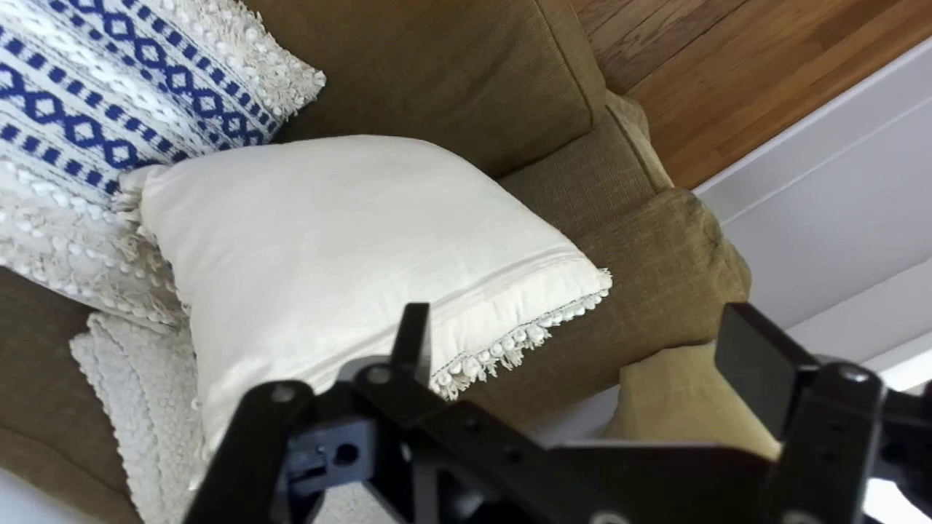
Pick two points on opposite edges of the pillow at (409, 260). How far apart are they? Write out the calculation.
Physical size: about 41.9 cm
Endpoints: (188, 306), (556, 230)
Size in the image = sqrt((556 - 188)^2 + (306 - 230)^2) = 376 px
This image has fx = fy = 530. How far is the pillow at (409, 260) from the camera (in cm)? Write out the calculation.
Distance = focal length * physical size / size in the image = 530 * 41.9 / 376 = 59.1 cm
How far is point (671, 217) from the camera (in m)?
0.676
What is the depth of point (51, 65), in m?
0.600
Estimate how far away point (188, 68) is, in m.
0.697
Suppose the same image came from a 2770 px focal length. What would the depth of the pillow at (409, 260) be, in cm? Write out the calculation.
Distance = focal length * physical size / size in the image = 2770 * 41.9 / 376 = 308.7 cm
